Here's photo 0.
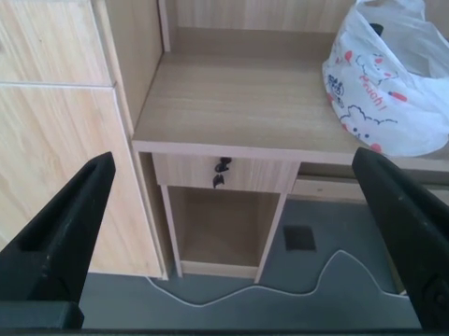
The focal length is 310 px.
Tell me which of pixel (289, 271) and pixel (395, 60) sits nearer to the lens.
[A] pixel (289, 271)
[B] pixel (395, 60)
[B]
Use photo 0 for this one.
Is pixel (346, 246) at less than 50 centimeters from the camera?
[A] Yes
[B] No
[B]
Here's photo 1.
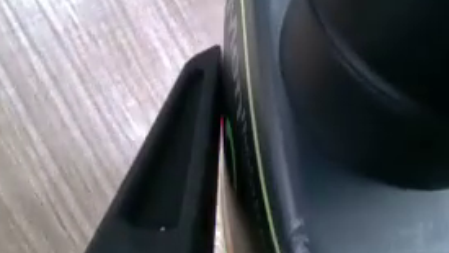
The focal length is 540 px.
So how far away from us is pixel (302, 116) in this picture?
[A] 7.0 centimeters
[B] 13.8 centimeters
[A]
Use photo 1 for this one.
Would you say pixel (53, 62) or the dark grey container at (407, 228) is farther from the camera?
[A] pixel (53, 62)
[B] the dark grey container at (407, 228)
[A]
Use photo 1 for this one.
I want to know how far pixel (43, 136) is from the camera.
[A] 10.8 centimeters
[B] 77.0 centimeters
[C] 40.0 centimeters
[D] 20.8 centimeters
[D]
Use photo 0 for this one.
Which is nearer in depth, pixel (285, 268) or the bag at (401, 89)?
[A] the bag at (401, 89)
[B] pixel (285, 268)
[A]
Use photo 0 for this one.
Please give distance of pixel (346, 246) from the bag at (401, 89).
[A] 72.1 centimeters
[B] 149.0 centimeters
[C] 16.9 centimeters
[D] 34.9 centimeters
[A]
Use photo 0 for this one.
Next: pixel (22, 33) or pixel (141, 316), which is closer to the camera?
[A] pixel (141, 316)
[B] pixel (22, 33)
[B]
